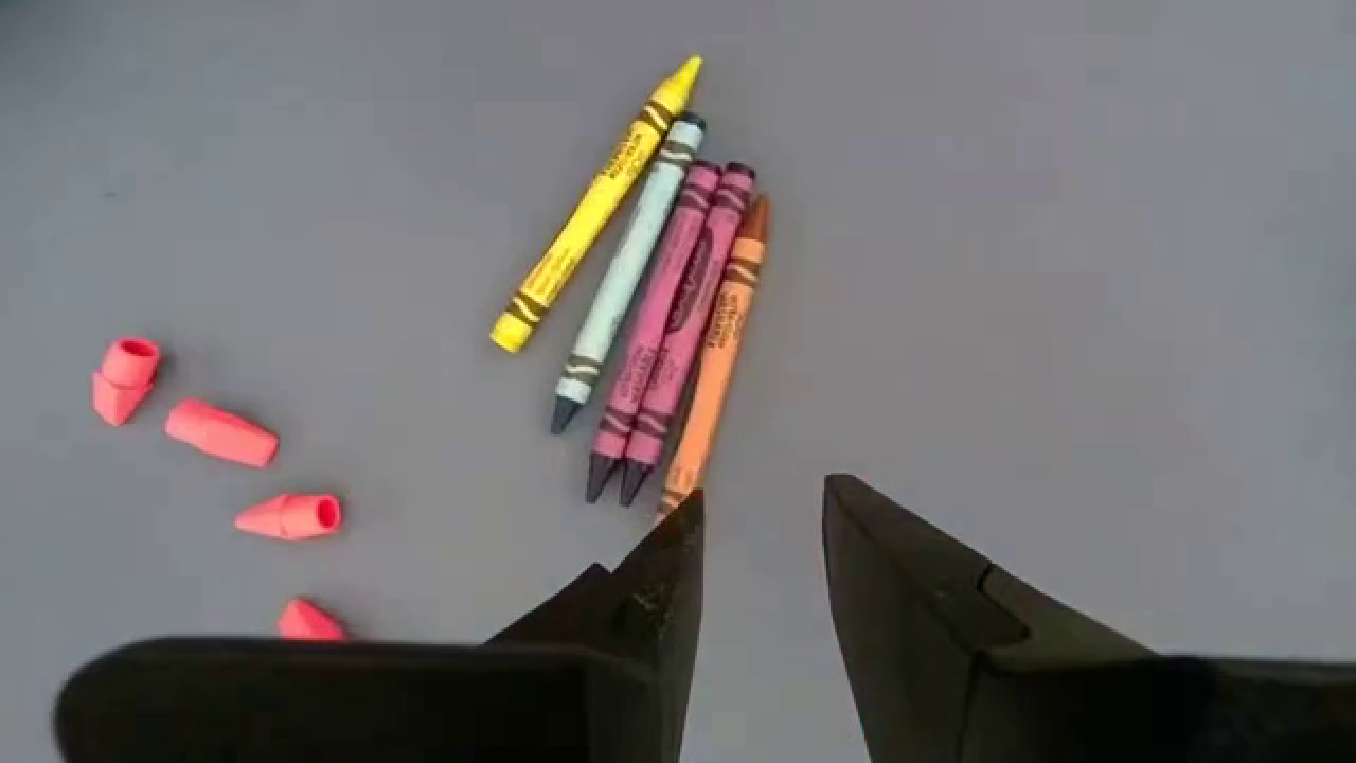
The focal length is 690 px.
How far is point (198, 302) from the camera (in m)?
0.190
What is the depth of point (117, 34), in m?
0.198
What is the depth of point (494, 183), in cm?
18.6
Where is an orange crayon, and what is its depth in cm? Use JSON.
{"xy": [723, 340], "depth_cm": 17.0}
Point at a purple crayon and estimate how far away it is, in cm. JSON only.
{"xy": [732, 198], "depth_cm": 17.4}
